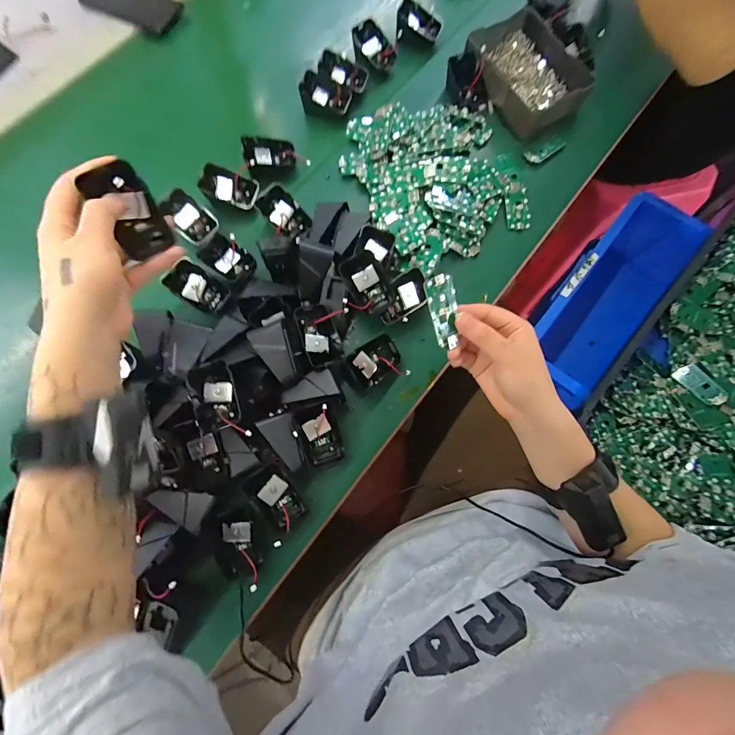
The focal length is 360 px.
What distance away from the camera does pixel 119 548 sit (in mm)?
252

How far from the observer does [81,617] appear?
0.729 feet

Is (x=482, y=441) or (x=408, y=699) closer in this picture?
(x=408, y=699)

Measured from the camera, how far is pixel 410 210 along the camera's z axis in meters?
0.455

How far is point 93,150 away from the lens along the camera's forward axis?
1.827 ft

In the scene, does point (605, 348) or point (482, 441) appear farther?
point (605, 348)

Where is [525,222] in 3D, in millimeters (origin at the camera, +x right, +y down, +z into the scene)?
(211, -192, 475)

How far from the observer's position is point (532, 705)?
0.183m

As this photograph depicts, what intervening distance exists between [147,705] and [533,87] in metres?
0.772

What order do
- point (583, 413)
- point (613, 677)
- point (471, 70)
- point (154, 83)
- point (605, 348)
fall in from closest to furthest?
point (613, 677) → point (583, 413) → point (471, 70) → point (154, 83) → point (605, 348)

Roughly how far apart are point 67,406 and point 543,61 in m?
0.716

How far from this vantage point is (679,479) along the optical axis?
0.442 meters

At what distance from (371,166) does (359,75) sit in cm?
16.1

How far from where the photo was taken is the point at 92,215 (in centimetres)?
26.5

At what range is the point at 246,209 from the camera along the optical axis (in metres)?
0.480

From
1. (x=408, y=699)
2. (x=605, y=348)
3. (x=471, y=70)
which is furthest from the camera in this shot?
(x=605, y=348)

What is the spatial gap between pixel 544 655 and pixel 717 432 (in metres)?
0.440

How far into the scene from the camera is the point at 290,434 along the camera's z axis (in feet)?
1.216

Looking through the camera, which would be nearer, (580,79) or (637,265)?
(580,79)

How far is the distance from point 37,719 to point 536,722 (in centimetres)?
26.3

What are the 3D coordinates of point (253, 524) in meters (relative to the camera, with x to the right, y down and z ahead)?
(-0.115, 0.158, 0.362)

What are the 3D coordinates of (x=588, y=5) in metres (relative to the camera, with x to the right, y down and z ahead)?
(0.387, -0.633, 0.626)

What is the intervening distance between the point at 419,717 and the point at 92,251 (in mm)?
372
